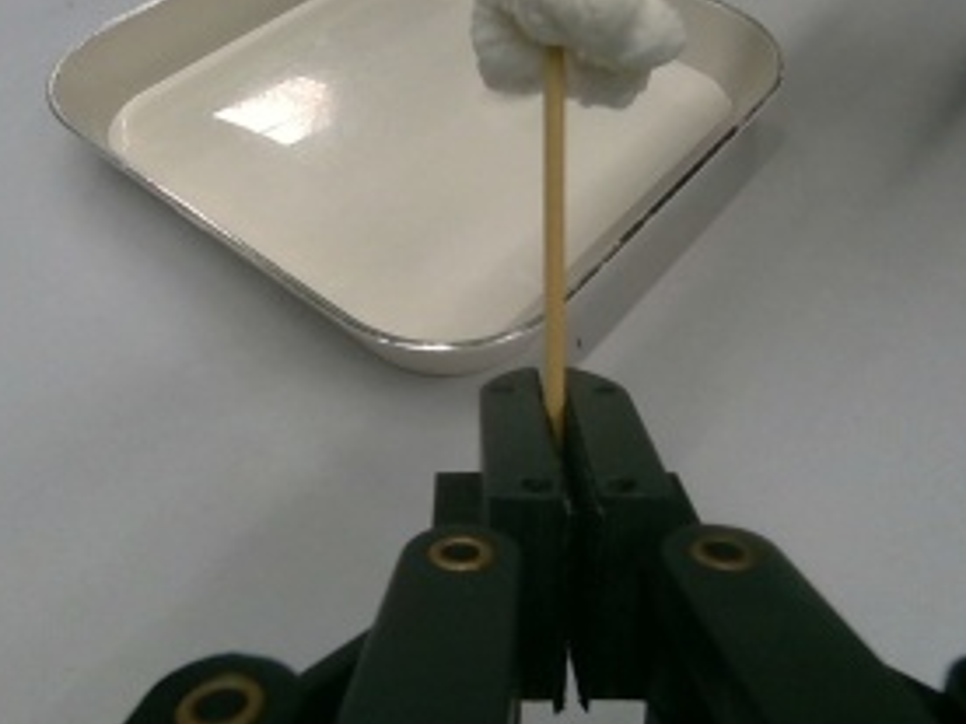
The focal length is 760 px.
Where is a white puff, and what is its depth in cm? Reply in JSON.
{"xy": [586, 12], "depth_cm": 9.6}
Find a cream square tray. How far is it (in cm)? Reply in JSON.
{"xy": [281, 96], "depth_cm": 21.1}
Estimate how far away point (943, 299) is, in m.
0.175
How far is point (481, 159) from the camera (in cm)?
19.7
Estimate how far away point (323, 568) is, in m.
0.136
